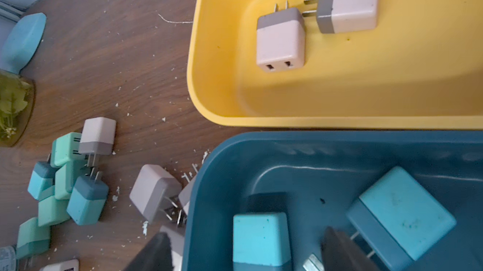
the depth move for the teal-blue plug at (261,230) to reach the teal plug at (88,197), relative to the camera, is farther
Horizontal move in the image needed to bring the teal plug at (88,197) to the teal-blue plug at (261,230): right.
